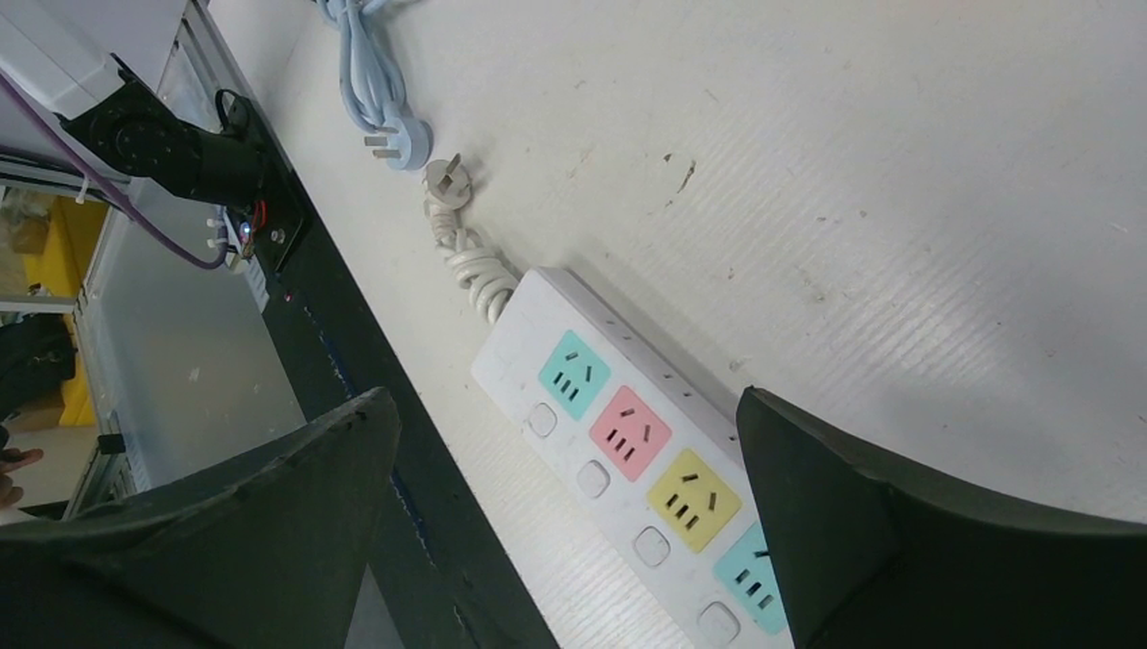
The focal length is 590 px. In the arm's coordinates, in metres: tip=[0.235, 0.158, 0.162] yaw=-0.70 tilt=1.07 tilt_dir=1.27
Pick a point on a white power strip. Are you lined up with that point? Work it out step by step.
White power strip: pixel (630, 436)
Spot straight below the gripper: (756, 384)
Offset right in the image ≈ -0.052 m
Offset up in the image ≈ -0.024 m
Image right, in the arm's axes = (cos(yaw), sin(yaw)) = (cos(-0.70), sin(-0.70)) = (0.765, -0.644)
Image up, in the arm's axes = (-sin(yaw), cos(yaw)) = (0.644, 0.765)
Move = offset right * image right + offset up * image up = -0.052 * (0.765, -0.644) + (-0.024) * (0.644, 0.765) = (-0.055, 0.015) m
Goal = tip + move = (0.235, 0.158) + (-0.055, 0.015) = (0.180, 0.173) m
Length of the move = sqrt((-0.055)^2 + 0.015^2) = 0.057 m
Lined up (within 0.02 m)? 0.057 >= 0.02, so no
